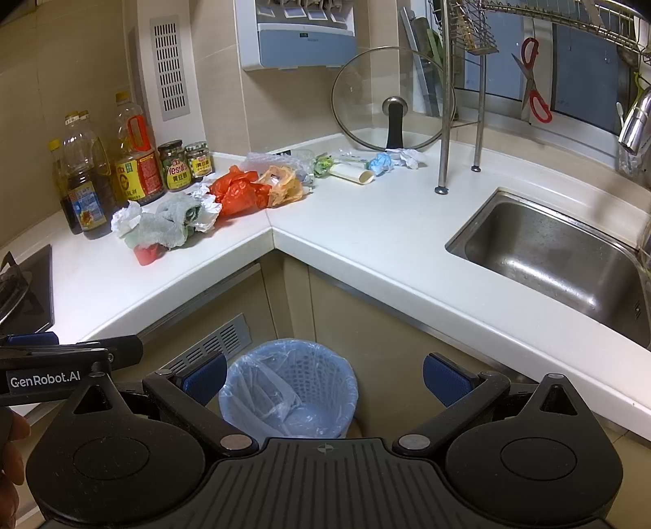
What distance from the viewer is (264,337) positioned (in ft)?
1.982

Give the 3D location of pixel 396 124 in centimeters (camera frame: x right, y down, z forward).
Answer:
(19.4, -38.7, 68.1)

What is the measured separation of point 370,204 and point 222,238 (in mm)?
261

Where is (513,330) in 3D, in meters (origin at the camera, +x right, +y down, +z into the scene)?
(0.208, 0.052, 0.280)

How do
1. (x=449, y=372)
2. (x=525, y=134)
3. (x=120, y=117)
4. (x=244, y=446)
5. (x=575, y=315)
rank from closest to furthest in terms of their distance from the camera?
(x=244, y=446) < (x=449, y=372) < (x=575, y=315) < (x=120, y=117) < (x=525, y=134)

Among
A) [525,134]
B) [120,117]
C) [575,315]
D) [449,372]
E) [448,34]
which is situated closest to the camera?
[449,372]

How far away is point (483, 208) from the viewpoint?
53.9 cm

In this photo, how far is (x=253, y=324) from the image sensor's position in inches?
22.28

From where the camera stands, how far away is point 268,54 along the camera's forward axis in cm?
47.3

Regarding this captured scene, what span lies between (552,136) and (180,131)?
3.146ft

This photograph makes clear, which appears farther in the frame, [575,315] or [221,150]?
[221,150]

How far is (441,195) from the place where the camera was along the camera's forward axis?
22.16 inches

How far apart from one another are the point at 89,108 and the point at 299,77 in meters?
0.565

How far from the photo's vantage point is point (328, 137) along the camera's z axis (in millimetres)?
773

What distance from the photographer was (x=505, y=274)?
61.8 cm

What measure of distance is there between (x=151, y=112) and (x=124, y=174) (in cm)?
17.7

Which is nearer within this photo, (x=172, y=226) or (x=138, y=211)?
(x=172, y=226)

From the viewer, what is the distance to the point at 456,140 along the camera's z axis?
0.733 metres

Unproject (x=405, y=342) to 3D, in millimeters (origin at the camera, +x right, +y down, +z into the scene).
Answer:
(120, 83, 409)

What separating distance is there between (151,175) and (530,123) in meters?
0.985

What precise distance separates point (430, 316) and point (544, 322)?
141 millimetres

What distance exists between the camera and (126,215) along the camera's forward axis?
0.499 meters

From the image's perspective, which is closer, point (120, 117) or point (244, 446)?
point (244, 446)
